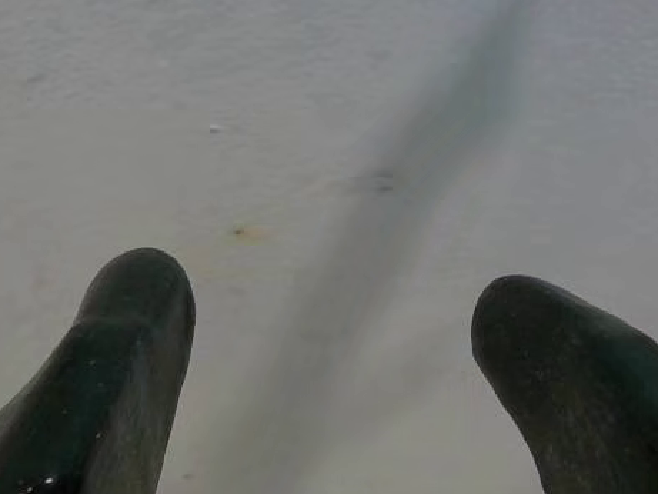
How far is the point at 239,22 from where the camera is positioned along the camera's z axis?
237mm

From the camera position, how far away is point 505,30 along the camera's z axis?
0.251 metres

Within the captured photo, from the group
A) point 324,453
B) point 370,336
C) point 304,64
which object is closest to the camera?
point 304,64

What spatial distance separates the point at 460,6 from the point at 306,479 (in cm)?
36.6

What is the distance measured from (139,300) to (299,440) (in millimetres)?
373

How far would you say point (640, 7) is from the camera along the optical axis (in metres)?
0.252

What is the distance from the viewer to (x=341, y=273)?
329 millimetres

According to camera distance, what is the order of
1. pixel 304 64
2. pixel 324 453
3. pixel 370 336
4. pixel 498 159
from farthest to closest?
pixel 324 453, pixel 370 336, pixel 498 159, pixel 304 64

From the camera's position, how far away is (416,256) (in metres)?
0.327

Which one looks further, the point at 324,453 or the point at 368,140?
the point at 324,453

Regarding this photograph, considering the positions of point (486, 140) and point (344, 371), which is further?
point (344, 371)

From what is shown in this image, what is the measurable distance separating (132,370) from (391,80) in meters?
0.218

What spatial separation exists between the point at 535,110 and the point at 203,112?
0.505ft

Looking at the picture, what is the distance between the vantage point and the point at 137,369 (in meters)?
0.068

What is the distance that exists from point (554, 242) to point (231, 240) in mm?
179

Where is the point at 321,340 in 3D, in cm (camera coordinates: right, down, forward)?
(-0.5, 5.9, 36.3)

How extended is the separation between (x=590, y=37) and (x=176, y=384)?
243 millimetres

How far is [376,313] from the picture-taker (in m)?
0.353

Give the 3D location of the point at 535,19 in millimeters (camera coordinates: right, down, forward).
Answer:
(87, -96, 250)

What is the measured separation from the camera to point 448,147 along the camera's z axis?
285 millimetres

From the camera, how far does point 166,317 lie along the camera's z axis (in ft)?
0.274

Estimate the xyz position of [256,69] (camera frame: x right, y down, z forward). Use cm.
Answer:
(-3.1, -7.6, 25.0)

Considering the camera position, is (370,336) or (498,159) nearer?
(498,159)
